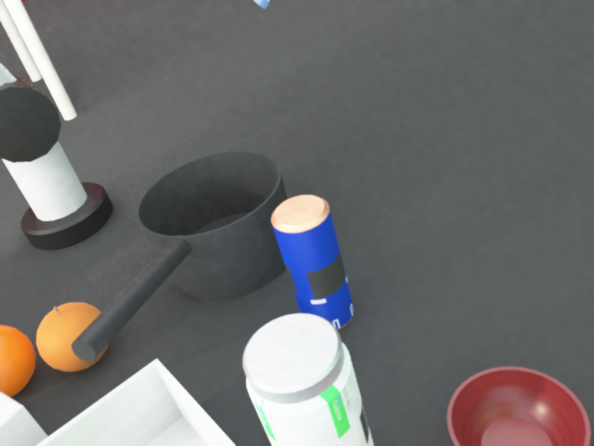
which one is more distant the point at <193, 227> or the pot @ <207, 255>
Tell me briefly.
The more distant is the point at <193, 227>.

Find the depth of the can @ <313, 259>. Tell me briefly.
I'd estimate 0.51m.

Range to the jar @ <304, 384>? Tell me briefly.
Roughly 0.34m.

